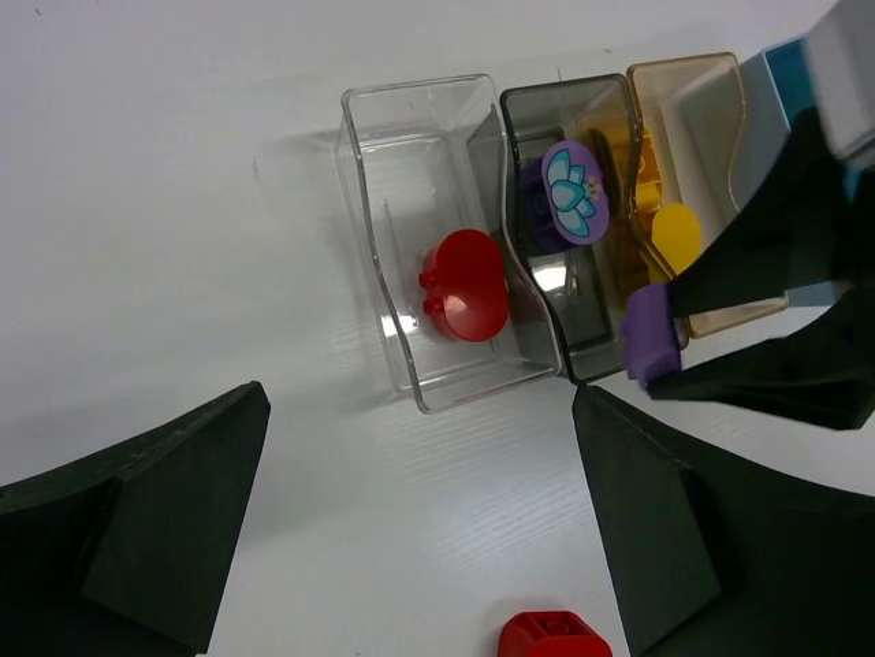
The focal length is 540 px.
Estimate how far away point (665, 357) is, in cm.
23.0
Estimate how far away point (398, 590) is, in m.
0.319
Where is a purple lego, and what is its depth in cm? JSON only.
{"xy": [651, 352], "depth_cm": 23.1}
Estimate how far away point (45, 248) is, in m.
0.270
